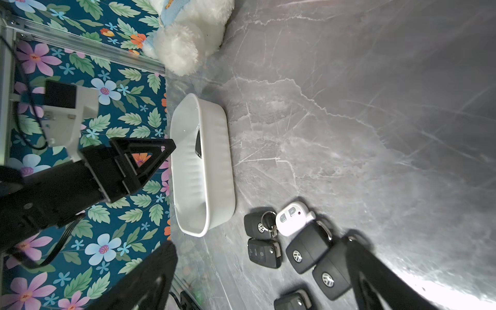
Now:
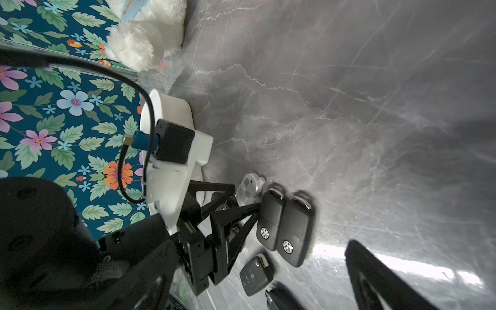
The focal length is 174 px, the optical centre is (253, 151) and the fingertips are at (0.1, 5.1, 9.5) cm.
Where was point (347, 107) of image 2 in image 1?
[446, 161]
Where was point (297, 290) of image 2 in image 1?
out of view
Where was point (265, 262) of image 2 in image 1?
[308, 302]
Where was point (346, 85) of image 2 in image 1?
[448, 134]
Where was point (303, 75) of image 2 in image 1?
[382, 109]
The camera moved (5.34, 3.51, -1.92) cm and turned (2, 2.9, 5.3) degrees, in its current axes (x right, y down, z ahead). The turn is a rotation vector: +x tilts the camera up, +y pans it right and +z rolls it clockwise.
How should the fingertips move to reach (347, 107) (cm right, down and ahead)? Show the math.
Match in image 1: (446, 161)
Lens distortion: small
Without the rotation = (446, 161) rotated by (-2, -2.9, -5.3) degrees = (428, 150)
Shift in x = 428 - 347 = 81 px
Pixels from centre = 428 - 253 = 175 px
Depth = (focal length * move right - pixels from centre * move ahead) / shift = (174 * 5.34 - 175 * (-1.92)) / 81 = (929.16 - (-336)) / 81 = 1265.16 / 81 = 15.6 cm
Right of the camera: about 8.4 cm
Down from the camera: about -3.6 cm
From the fingertips = (right, down, depth) - fingertips = (8.4, -3.6, 15.6) - (0.1, 5.1, 9.5) = (8.3, -8.7, 6.1) cm
Is that point where the fingertips would close? no
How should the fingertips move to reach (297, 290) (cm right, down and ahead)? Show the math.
Match in image 1: out of view, so can't triangulate
Estimated depth: about 20.1 cm
Right of the camera: about 5.0 cm
Down from the camera: about 15.0 cm
From the fingertips = (right, down, depth) - fingertips = (5.0, 15.0, 20.1) - (0.1, 5.1, 9.5) = (4.9, 9.9, 10.6) cm
Is that point where the fingertips would close? no
